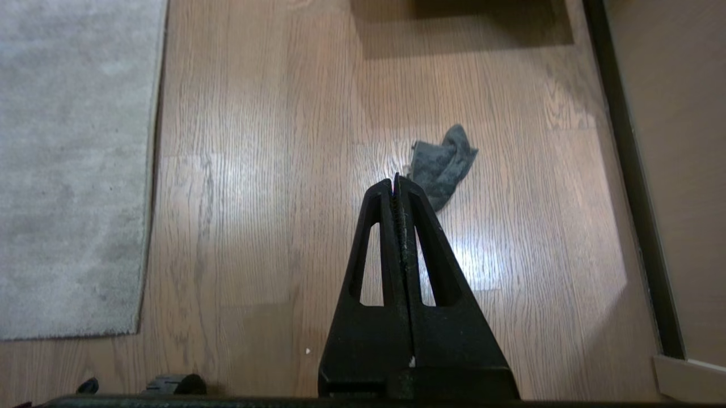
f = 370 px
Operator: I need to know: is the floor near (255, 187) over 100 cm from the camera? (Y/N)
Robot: N
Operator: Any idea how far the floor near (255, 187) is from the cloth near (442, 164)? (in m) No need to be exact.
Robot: About 0.35 m
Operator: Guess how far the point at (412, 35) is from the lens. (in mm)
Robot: About 765 mm
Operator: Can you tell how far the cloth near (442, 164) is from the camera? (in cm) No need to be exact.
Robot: About 64 cm
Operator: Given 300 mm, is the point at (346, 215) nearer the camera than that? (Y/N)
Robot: N
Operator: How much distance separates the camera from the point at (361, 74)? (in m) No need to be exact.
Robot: About 0.75 m
